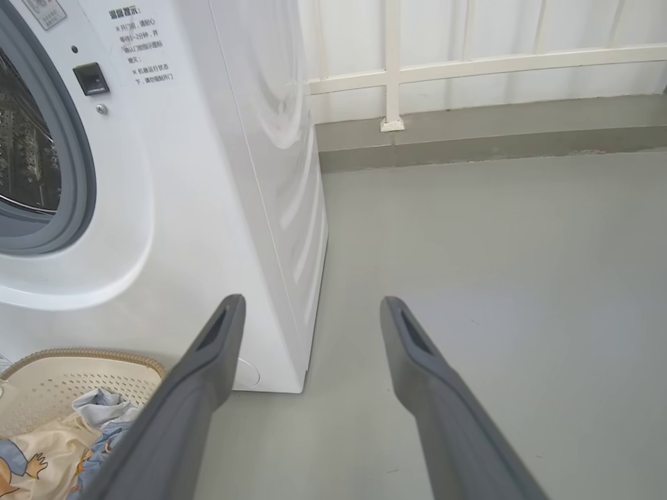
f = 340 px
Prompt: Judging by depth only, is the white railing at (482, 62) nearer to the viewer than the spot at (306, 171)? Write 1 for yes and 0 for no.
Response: 0

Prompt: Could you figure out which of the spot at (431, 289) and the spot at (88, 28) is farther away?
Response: The spot at (431, 289)

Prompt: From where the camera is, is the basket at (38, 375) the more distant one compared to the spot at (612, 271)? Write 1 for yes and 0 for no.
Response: 0

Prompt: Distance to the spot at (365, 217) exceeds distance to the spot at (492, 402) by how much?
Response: About 37.6 centimetres

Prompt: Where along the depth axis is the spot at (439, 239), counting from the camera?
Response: About 75.7 centimetres

